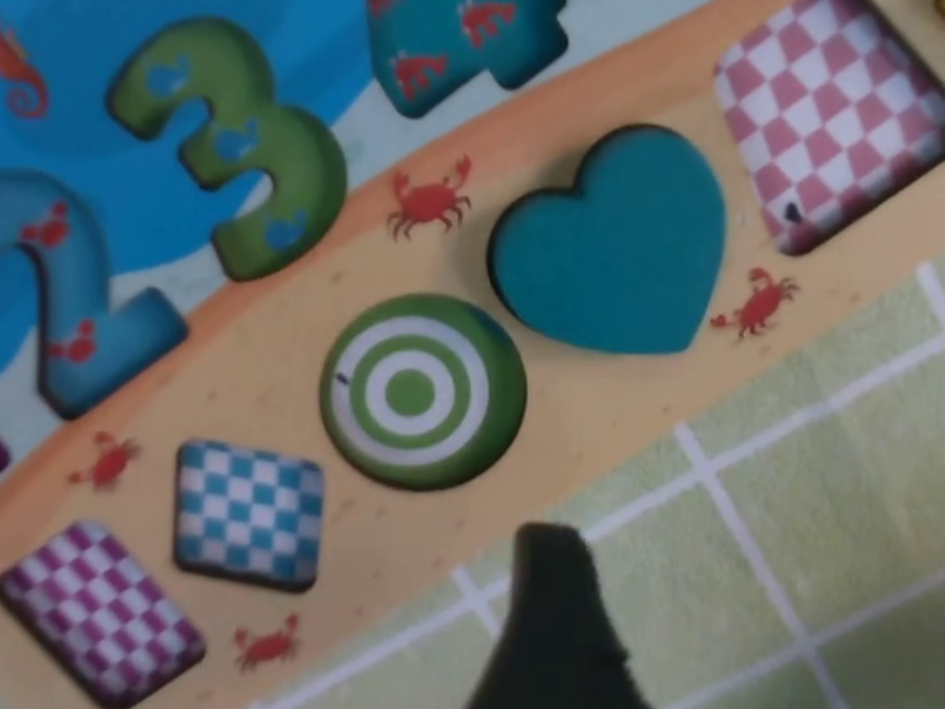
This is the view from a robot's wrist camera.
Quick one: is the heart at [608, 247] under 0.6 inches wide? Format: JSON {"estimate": false}
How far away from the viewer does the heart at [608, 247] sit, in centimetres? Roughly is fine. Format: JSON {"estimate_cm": 17}
